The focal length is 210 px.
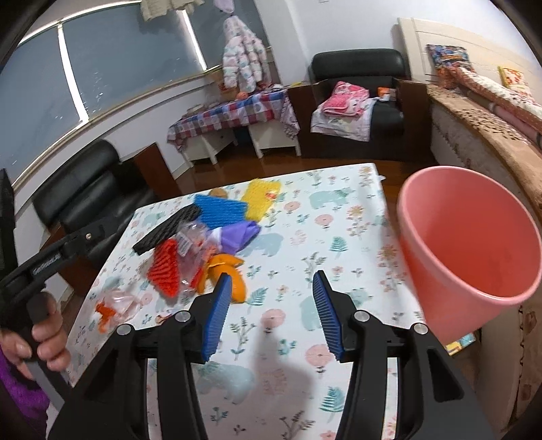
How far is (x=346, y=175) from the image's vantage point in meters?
0.314

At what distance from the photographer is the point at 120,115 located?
49.71 inches

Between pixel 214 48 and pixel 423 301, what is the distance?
275.2 cm

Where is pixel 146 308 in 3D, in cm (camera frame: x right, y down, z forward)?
(-16.9, 11.4, 22.7)

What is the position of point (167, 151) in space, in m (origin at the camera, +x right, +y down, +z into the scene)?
(-1.065, -0.730, 1.851)

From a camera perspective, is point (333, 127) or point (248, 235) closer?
point (248, 235)

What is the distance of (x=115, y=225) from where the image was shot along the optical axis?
16.0cm

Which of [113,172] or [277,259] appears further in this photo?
[113,172]

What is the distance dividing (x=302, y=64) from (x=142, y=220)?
6.141 ft

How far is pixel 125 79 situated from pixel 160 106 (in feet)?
1.661

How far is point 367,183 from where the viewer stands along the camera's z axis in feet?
0.928

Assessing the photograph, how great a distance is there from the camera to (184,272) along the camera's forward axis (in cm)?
20.3

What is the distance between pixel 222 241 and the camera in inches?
9.66

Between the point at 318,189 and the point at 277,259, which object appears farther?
the point at 318,189

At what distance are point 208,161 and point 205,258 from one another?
2088 mm

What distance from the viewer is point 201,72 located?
1.946 metres

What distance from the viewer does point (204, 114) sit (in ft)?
5.139
